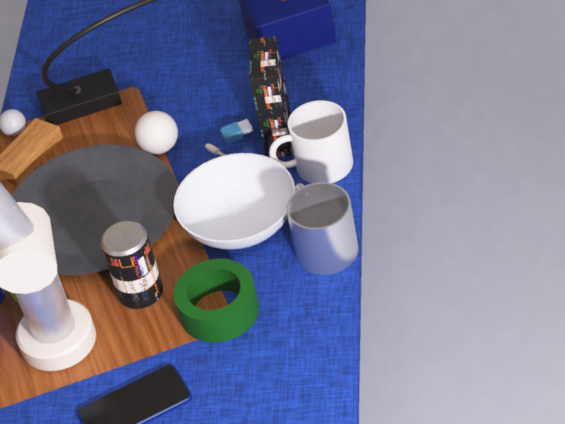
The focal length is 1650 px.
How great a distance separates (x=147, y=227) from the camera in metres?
2.449

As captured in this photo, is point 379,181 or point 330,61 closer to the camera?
point 330,61

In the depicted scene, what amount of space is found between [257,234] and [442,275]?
1063mm

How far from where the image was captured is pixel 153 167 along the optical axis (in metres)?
2.521

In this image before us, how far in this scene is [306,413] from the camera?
2.183 m

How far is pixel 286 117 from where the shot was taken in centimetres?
249.5

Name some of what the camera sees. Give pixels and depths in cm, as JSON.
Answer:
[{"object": "phone", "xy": [139, 400], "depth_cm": 222.8}]

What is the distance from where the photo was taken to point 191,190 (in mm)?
2452

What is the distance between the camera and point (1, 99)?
392.3 cm

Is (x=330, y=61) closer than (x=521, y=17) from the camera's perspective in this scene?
Yes

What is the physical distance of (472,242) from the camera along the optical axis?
3.391 meters

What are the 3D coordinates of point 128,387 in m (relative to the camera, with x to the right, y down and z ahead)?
(-0.209, 0.239, 2.246)

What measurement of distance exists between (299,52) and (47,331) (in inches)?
27.06

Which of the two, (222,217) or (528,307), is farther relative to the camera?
(528,307)

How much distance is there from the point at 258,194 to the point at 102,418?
443 millimetres

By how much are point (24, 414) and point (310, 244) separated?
458 mm

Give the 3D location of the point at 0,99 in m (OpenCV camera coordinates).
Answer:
(-0.672, -0.268, 3.925)

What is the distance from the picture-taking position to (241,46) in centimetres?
271.9
